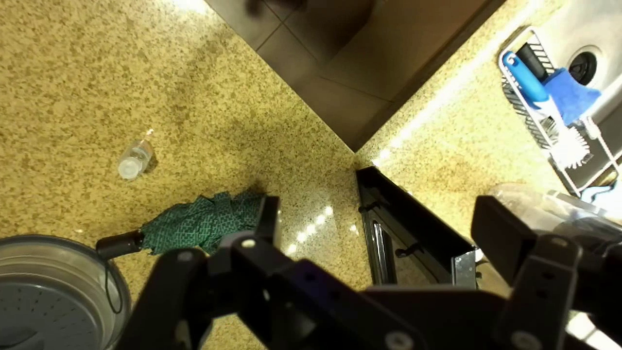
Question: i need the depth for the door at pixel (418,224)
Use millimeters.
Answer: 445

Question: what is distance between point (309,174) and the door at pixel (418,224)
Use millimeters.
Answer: 239

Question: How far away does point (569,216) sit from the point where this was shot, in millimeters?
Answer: 592

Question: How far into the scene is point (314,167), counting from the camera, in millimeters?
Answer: 627

